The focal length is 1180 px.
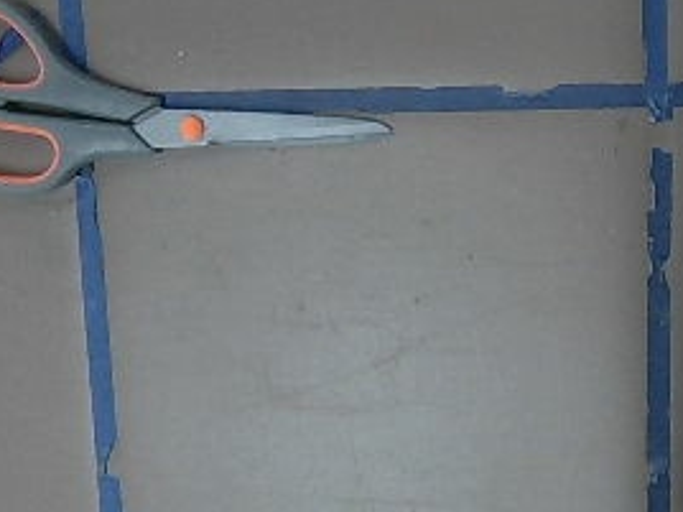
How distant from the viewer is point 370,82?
49.4 cm

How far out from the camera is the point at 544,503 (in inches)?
19.58

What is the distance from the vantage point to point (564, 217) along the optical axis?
48.3 centimetres

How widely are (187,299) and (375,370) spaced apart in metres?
0.086

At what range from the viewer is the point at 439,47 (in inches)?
19.17

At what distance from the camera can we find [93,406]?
0.534 m

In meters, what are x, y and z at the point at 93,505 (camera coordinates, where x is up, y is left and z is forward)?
(-0.111, 0.109, 0.539)

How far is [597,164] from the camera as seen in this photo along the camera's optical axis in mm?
478

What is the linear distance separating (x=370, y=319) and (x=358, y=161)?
0.218ft

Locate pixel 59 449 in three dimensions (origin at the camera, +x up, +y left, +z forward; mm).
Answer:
(-86, 122, 539)

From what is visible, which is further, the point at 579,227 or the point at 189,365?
the point at 189,365

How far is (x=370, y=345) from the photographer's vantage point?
50.6 cm

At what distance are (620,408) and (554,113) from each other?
0.127 metres

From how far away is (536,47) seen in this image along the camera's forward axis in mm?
479

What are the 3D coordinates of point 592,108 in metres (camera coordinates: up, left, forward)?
(0.061, -0.102, 0.477)

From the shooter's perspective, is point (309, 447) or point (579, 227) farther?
point (309, 447)

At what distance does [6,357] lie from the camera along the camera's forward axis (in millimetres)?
540

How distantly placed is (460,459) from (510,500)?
28 mm

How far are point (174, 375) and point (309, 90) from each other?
136 mm

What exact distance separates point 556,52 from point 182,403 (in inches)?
8.64

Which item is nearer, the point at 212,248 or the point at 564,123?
the point at 564,123
